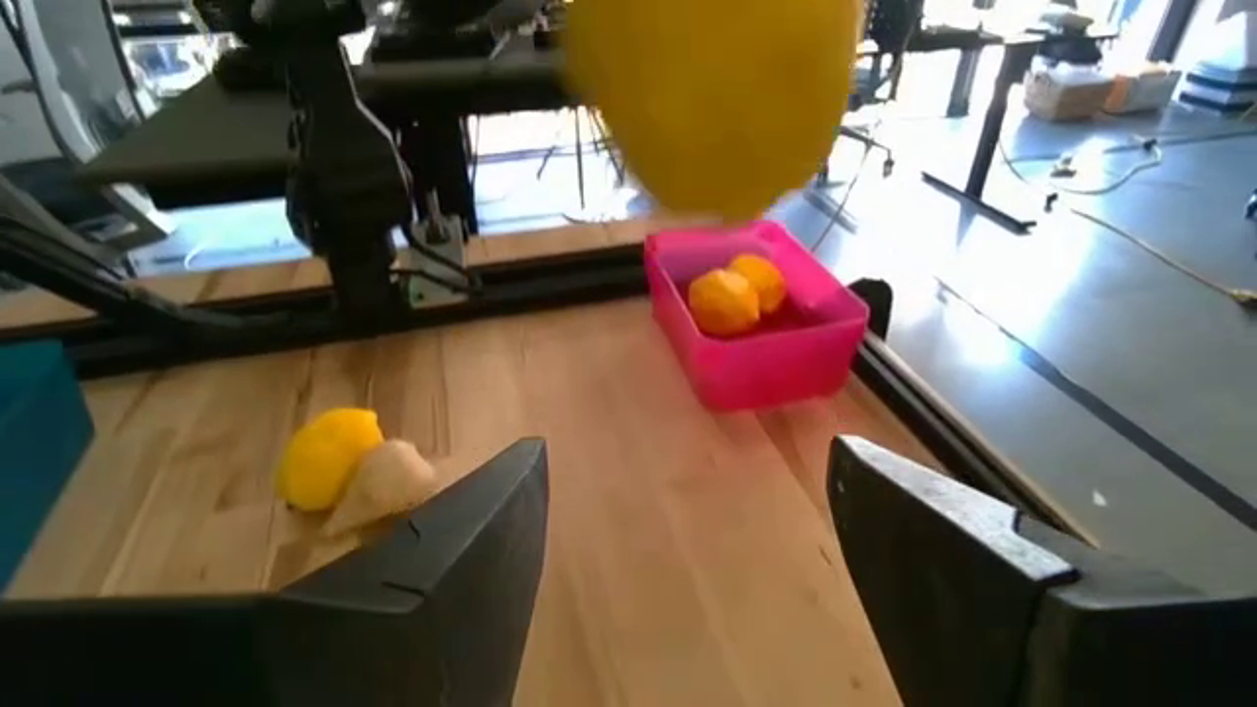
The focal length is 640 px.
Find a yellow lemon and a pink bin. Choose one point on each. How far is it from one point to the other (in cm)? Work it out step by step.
Yellow lemon: pixel (338, 435), depth ≈ 37.8 cm
Pink bin: pixel (782, 364), depth ≈ 43.6 cm
Gap in the image plane ≈ 27.9 cm
Depth gap = 43.6 − 37.8 = 5.8 cm
Distance = √(gap in the image plane² + depth gap²) = √(27.9² + 5.8²) = 28.5 cm
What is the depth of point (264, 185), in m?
0.776
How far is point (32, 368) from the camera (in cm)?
41.3
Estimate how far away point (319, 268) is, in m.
0.657
